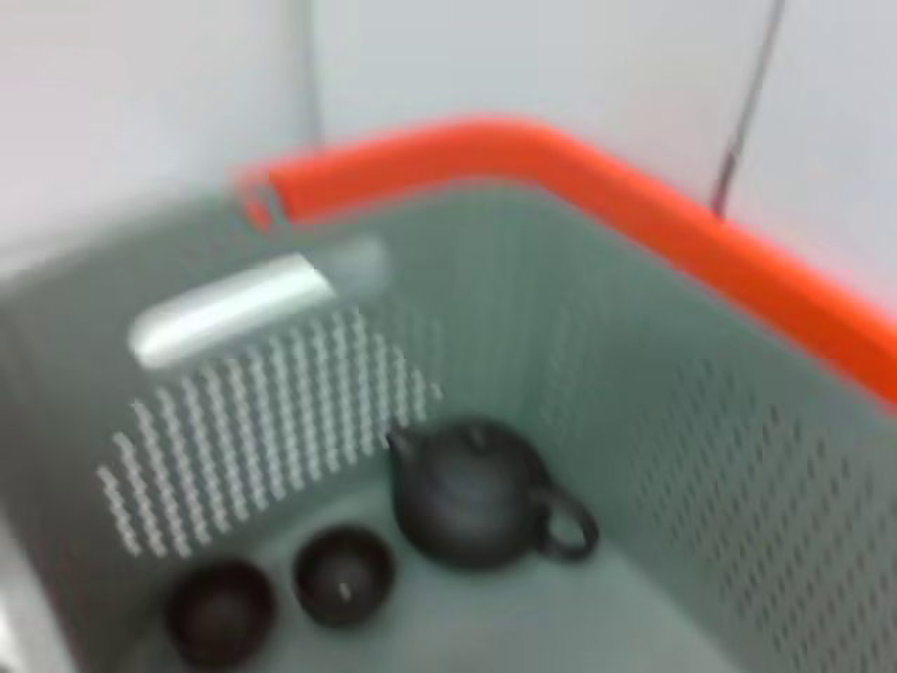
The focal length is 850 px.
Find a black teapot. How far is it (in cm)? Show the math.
Location: (478, 492)
Edge pixels: (393, 501), (556, 485)
Span in pixels = sqrt((556 - 393)^2 + (501 - 485)^2) = 164 px
True span: about 8.4 cm
Distance = focal length * true span / span in pixels = 850 * 8.4 / 164 = 43.5 cm
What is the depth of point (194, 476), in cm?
37.3
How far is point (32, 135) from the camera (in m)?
0.59
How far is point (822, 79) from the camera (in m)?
0.28
